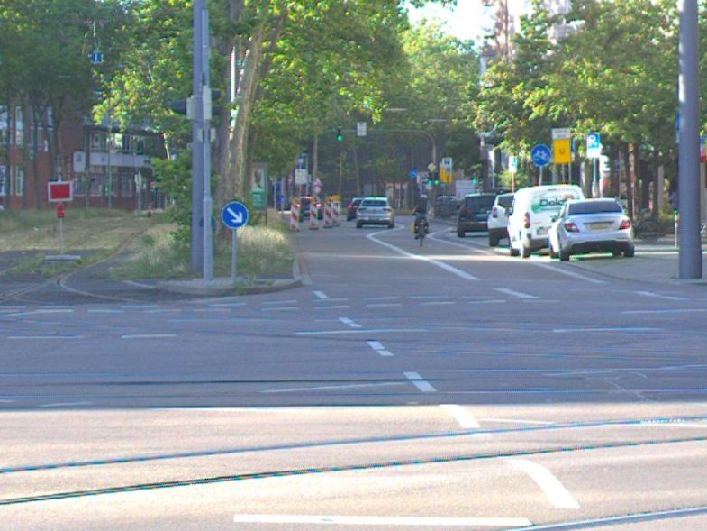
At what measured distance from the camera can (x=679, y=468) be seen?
17238 mm

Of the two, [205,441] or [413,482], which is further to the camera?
[205,441]

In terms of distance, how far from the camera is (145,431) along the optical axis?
20.9m

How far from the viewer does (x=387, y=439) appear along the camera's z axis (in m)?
20.2

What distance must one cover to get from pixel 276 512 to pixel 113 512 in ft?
3.00

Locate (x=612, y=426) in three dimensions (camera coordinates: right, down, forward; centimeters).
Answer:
(179, 111, 2131)

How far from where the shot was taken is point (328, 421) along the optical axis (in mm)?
21757

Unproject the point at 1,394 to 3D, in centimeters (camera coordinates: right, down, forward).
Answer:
(-286, 104, 2523)

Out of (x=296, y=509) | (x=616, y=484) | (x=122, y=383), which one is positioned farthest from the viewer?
(x=122, y=383)

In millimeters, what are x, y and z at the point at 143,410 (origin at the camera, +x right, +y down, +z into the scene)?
(-1546, 1064, 22865)

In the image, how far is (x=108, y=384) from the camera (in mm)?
26650

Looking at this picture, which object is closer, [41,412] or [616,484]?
[616,484]

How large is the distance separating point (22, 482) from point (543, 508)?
11.4ft

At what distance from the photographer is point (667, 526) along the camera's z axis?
14.6 meters

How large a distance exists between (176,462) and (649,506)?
3.95 metres

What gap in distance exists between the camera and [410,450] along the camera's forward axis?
63.6 ft

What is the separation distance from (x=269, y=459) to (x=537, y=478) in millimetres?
2298

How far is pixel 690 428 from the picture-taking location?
813 inches

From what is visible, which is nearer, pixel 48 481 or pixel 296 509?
pixel 296 509

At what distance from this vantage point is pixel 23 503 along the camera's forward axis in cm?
1609

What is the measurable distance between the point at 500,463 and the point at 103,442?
3.06 metres

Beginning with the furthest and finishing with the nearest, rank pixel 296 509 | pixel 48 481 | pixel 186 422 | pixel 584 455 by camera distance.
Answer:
pixel 186 422 → pixel 584 455 → pixel 48 481 → pixel 296 509

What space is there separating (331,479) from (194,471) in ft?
3.11
